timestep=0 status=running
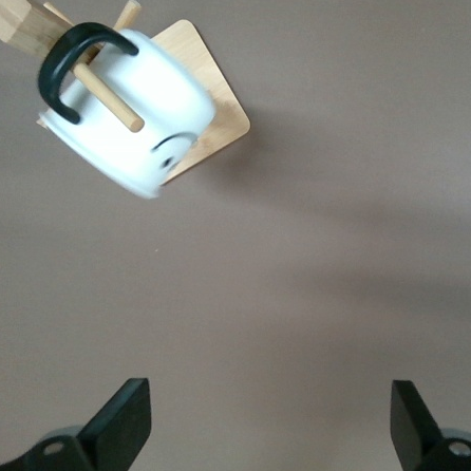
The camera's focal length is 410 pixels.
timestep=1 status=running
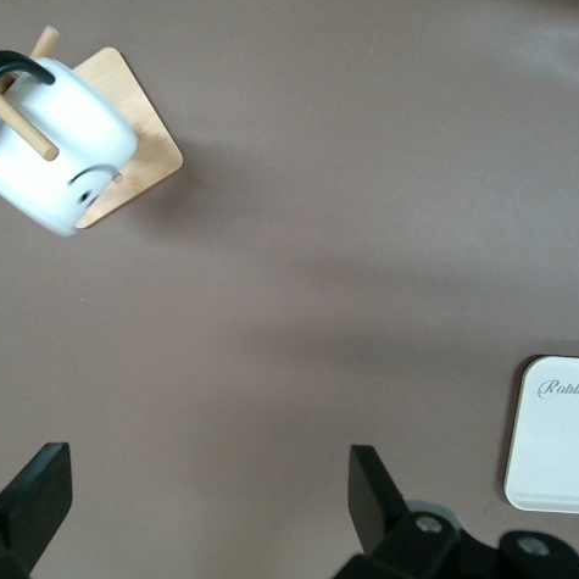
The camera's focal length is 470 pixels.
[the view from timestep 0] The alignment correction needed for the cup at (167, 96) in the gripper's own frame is 8 cm left and 15 cm up.
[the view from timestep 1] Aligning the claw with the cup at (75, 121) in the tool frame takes 9 cm left and 16 cm up.
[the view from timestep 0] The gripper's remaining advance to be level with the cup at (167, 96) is 12 cm.
